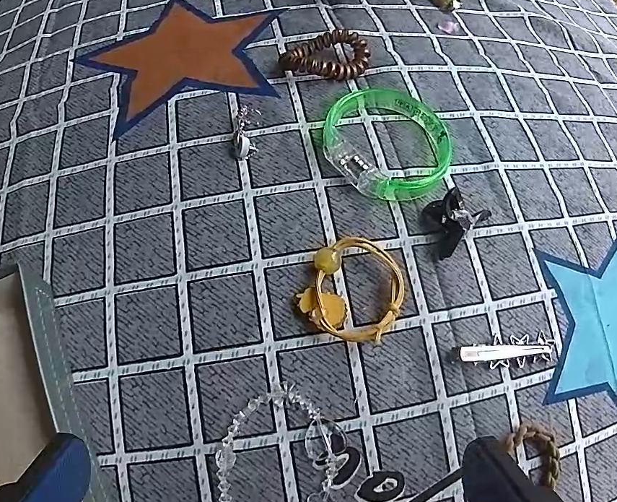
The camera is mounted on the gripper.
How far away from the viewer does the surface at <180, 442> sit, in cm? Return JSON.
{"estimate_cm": 18.8}

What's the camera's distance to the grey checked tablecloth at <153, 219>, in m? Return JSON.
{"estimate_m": 0.236}

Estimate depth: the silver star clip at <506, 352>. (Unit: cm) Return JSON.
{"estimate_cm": 21.0}

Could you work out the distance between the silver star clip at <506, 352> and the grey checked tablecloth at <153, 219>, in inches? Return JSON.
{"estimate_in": 8.0}

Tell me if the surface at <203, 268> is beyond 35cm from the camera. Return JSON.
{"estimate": false}

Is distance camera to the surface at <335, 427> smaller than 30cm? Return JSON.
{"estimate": true}

